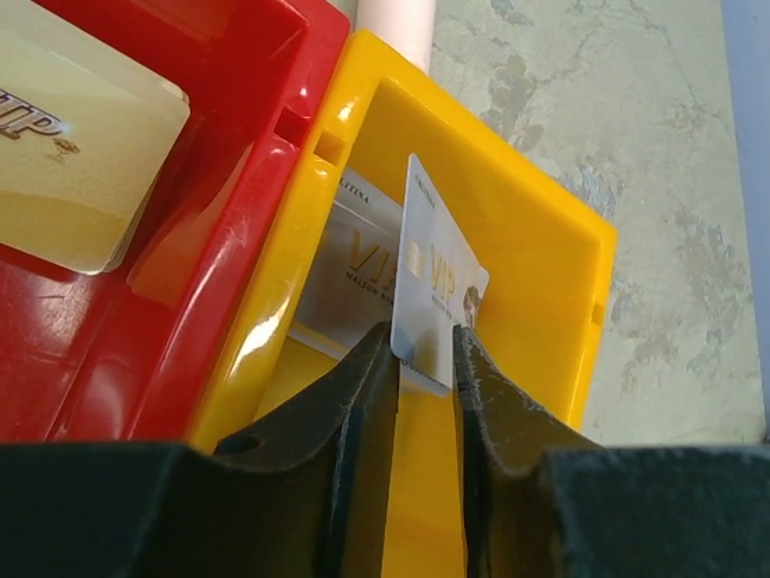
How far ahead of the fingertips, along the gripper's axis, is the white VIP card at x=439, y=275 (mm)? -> 15 millimetres
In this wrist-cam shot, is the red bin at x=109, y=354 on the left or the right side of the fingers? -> left
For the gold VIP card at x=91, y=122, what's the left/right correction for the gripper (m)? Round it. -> left: 0.08 metres
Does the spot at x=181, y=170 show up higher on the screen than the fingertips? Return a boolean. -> true
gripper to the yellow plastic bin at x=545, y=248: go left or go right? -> right
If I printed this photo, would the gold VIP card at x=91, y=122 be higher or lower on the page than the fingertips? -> higher
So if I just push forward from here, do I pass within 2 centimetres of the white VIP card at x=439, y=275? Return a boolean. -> true
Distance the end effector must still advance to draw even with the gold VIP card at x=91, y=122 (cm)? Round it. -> 3 centimetres
